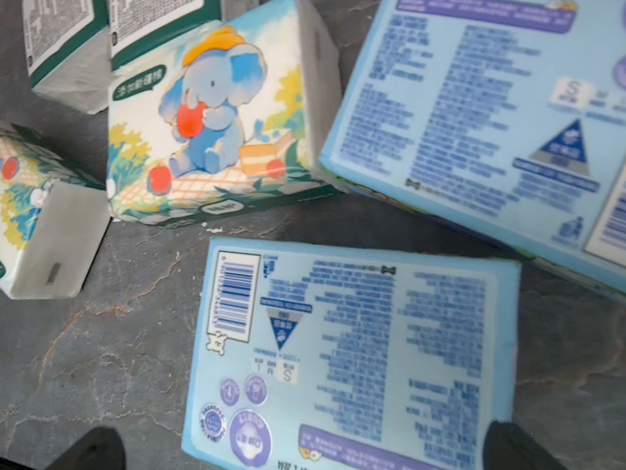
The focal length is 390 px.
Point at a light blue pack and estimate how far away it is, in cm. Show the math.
Location: (351, 389)
Edge pixels: (189, 390), (510, 416)
Apparent size = sqrt((510 - 189)^2 + (416 - 390)^2) = 322 px
Real size ≈ 13.4 cm
Distance from the camera = focal length * real size / apparent size = 390 * 13.4 / 322 = 16.2 cm
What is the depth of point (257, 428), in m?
0.165
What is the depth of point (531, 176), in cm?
13.2
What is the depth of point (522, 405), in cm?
17.4
